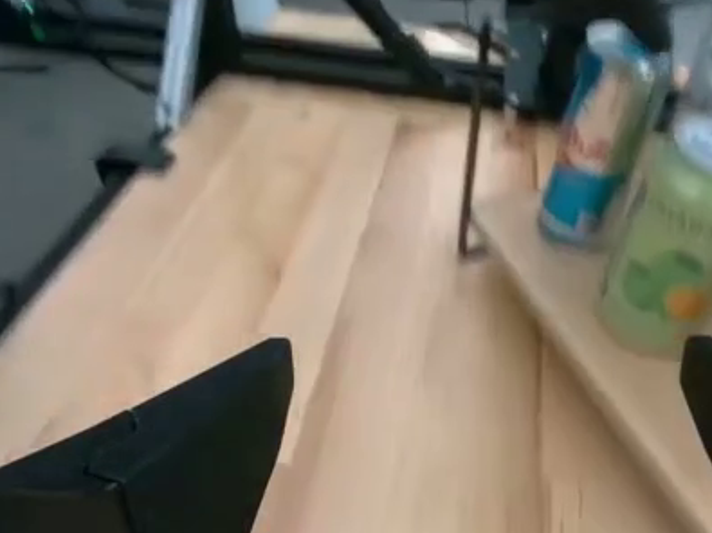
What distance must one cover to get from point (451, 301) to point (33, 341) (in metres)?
0.258

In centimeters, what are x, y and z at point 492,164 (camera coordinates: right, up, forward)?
(12.5, 9.2, 51.4)

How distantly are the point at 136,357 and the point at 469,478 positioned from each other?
207 millimetres

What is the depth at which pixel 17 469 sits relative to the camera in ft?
0.218

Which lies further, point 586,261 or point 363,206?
point 363,206

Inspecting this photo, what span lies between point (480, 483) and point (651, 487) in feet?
0.312

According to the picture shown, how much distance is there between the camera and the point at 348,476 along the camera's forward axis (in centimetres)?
31.1

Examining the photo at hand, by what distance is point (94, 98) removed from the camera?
0.636 metres

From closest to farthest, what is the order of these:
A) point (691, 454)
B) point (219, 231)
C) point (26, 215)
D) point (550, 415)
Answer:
point (691, 454)
point (550, 415)
point (219, 231)
point (26, 215)

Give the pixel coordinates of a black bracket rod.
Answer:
[474,137]

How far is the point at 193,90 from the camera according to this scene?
0.573 m

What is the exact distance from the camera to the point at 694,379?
0.095 m

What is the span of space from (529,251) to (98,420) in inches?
10.74

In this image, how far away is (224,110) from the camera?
0.574 meters

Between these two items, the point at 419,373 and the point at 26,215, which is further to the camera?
the point at 26,215

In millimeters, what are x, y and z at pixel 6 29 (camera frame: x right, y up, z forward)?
(-387, 267, 707)

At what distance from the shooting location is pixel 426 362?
361mm

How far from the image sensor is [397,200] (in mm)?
479
